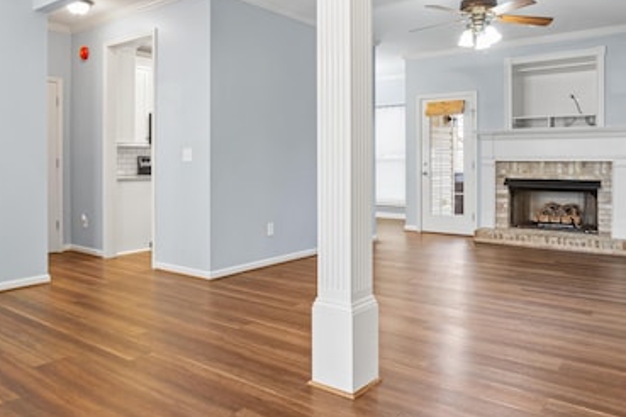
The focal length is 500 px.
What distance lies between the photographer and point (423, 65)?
7.58 m

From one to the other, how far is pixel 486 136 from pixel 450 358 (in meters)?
4.75

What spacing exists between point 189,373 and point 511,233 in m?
5.18

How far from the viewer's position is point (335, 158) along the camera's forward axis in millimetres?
2405

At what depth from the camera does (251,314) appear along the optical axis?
3.65 metres

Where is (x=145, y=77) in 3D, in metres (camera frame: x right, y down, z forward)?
(-2.16, -1.70, 6.34)

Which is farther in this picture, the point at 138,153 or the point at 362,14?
the point at 138,153

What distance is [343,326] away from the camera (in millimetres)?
2413

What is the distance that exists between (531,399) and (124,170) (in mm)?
5078

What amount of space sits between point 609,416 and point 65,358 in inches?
107

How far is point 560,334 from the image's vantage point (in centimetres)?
322

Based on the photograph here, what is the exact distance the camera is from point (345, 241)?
7.86ft

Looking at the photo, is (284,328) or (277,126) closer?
(284,328)

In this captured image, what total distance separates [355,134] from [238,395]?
4.38 ft

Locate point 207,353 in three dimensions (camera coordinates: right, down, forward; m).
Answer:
(-0.60, 0.81, 2.94)

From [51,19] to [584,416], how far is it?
619 cm

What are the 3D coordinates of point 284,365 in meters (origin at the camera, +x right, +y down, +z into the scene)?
(-0.15, 0.83, 2.77)

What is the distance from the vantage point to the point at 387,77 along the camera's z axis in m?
9.36

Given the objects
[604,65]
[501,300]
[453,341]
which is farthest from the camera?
[604,65]

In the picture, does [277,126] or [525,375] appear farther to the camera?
[277,126]

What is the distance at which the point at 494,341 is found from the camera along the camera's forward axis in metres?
3.11

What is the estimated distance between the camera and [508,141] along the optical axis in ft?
22.2

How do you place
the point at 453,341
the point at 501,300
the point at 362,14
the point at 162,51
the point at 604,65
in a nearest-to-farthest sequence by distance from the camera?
the point at 362,14
the point at 453,341
the point at 501,300
the point at 162,51
the point at 604,65
